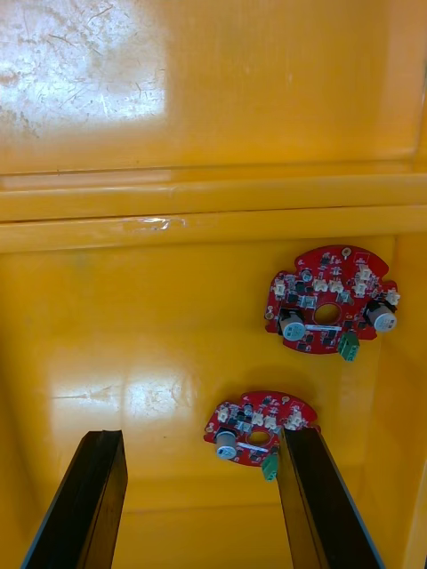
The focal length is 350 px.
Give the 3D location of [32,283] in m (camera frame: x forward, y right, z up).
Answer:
(0.249, -0.123, -0.005)

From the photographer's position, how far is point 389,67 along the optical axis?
0.690 feet

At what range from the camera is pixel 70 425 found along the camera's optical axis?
0.958ft

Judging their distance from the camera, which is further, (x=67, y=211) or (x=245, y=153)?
(x=245, y=153)

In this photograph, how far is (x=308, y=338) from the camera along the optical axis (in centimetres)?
26.5

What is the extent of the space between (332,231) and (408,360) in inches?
5.12

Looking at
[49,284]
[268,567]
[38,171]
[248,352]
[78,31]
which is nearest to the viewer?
[78,31]

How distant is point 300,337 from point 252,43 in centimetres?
18.9

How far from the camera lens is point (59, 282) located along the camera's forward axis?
0.819 feet

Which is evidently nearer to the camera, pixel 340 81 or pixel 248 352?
pixel 340 81

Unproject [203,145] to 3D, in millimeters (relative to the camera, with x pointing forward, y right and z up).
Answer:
(222, -1, 83)

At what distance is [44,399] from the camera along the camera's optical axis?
0.282 m

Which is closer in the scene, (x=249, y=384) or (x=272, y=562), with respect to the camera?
(x=249, y=384)

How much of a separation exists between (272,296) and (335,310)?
0.164ft

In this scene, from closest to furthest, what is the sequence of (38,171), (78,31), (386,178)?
(386,178)
(78,31)
(38,171)

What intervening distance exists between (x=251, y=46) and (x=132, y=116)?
3.22 inches

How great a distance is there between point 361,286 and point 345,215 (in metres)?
0.086

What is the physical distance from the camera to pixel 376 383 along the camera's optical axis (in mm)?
284

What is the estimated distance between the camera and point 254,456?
0.302m

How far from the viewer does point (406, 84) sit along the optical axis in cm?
21.4

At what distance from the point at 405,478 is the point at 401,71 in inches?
10.94

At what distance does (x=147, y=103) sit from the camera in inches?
8.42

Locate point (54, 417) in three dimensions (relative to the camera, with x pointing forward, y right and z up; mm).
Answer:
(289, -125, -118)
